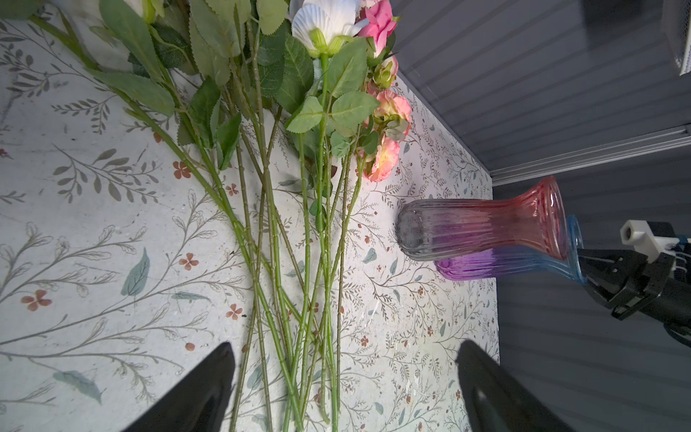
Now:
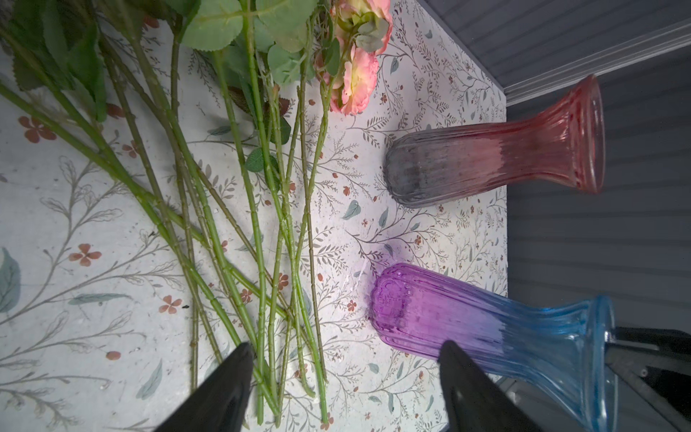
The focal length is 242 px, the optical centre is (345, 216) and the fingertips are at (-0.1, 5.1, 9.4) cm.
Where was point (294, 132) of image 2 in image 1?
[337, 190]
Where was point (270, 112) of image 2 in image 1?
[325, 175]
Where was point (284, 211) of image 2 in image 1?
[327, 248]
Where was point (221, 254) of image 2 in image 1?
[279, 275]
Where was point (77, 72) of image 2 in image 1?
[218, 138]
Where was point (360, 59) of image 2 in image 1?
[388, 145]
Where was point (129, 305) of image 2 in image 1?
[208, 306]
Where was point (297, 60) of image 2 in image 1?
[349, 142]
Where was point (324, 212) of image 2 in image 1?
[349, 254]
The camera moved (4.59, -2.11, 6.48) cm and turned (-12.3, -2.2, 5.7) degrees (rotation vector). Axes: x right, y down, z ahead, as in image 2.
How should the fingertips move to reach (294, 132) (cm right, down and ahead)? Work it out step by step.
In image 1: (337, 190)
Lens distortion: small
With the camera's turn undone = (337, 190) rotated by (12.3, 2.2, -5.7) degrees = (341, 136)
Shift in x = 341 - 294 = 47 px
Pixels from centre = 341 - 345 = -4 px
Depth = (focal length × move right - pixels from centre × move ahead) / shift = (242 × 4.59 - (-4) × 6.48) / 47 = (1110.78 - (-25.92)) / 47 = 1136.7 / 47 = 24.2 cm
Right of the camera ≈ -5.2 cm
Down from the camera ≈ -7.9 cm
Offset = (right, down, depth) - fingertips = (-5.2, -7.9, 24.2) - (-0.1, 5.1, 9.4) = (-5.1, -13.0, 14.8) cm
Between the fingers? no
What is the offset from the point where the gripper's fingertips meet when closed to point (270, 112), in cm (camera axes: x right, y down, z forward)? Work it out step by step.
In image 1: (325, 175)
Lens distortion: small
With the camera's turn undone = (325, 175) rotated by (12.3, 2.2, -5.7) degrees = (327, 121)
Shift in x = 327 - 270 = 57 px
Pixels from centre = 327 - 345 = -18 px
Depth = (focal length × move right - pixels from centre × move ahead) / shift = (242 × 4.59 - (-18) × 6.48) / 57 = (1110.78 - (-116.64)) / 57 = 1227.42 / 57 = 21.5 cm
Right of the camera ≈ -6.8 cm
Down from the camera ≈ -8.6 cm
Offset = (right, down, depth) - fingertips = (-6.8, -8.6, 21.5) - (-0.1, 5.1, 9.4) = (-6.7, -13.7, 12.1) cm
Between the fingers? no
